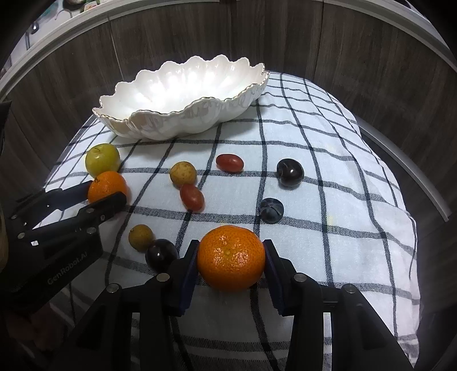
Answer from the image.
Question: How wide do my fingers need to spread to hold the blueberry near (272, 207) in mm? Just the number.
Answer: 20

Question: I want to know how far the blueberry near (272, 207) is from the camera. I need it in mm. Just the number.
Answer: 141

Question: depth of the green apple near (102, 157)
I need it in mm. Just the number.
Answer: 159

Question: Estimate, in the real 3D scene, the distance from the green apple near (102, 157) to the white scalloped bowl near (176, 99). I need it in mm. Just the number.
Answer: 195

